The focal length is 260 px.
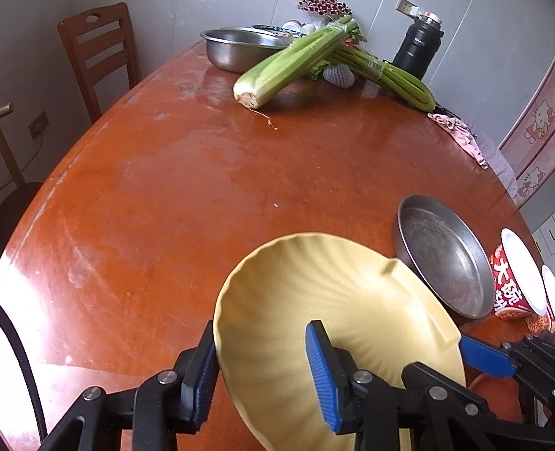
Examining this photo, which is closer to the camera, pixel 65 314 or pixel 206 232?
pixel 65 314

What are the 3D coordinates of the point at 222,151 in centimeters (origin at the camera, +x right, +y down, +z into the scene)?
(-5.2, -7.2, 23.8)

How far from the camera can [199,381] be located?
6.7 cm

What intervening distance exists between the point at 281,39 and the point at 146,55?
2.782ft

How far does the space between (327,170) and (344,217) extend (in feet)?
0.20

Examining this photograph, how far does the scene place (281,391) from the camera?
103 millimetres

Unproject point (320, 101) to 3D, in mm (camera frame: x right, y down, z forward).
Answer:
(70, -203, 383)

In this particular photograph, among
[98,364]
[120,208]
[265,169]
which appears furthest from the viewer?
[265,169]

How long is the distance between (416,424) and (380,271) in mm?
115

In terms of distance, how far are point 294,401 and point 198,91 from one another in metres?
0.37

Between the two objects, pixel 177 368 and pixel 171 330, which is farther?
pixel 171 330

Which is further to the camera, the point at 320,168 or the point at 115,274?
the point at 320,168

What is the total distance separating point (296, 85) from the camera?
40.9cm

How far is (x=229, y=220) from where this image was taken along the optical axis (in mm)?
187

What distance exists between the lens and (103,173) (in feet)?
0.62

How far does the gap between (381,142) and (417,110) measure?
1.207 feet

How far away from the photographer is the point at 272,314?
5.11 inches

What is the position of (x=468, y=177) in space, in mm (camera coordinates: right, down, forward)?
(370, -108, 400)

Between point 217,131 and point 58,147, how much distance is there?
1.10m

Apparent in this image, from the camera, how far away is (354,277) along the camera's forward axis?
0.16 meters

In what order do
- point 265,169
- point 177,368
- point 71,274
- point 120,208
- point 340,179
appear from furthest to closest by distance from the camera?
point 340,179 → point 265,169 → point 120,208 → point 71,274 → point 177,368

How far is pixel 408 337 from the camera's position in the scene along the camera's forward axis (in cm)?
13.9

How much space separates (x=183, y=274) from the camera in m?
0.15
